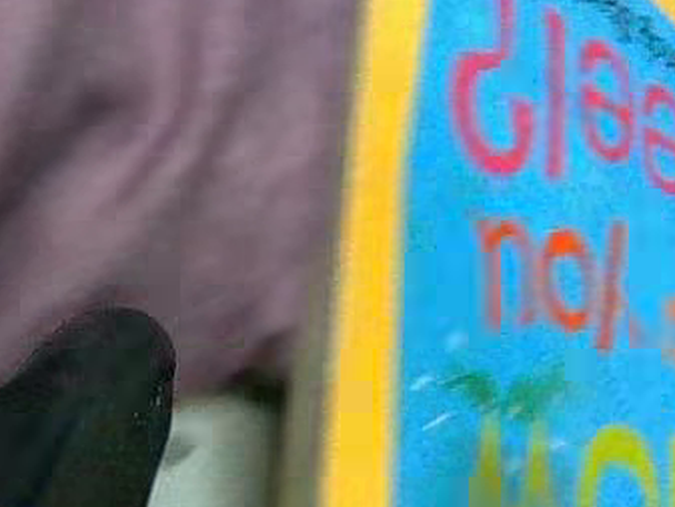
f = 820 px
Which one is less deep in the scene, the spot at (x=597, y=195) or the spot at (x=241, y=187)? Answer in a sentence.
Comparing how far the spot at (x=597, y=195) and the spot at (x=241, y=187) are from the camera, the nearer is the spot at (x=241, y=187).
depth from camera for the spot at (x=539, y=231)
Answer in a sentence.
The distance from the camera to the spot at (x=539, y=231) is 15.7cm.
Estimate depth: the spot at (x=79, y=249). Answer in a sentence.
The z-distance from the camera to the spot at (x=79, y=249) is 10.8cm.
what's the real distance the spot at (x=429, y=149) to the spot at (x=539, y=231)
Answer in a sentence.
The segment joining the spot at (x=429, y=149) and the spot at (x=539, y=231) has a length of 3.1cm.
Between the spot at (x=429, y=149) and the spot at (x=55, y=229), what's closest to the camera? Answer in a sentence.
Weighing the spot at (x=429, y=149) against the spot at (x=55, y=229) for camera distance, the nearer is the spot at (x=55, y=229).
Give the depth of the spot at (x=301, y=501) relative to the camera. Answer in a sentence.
The spot at (x=301, y=501) lies at roughly 11.6cm from the camera.
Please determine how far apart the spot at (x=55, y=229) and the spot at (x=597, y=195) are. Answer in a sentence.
The Euclidean distance from the spot at (x=55, y=229) to the spot at (x=597, y=195) measures 11.4cm.
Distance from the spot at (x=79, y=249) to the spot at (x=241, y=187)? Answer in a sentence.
The straight-line distance between the spot at (x=241, y=187) and the spot at (x=79, y=249) is 2.5cm.
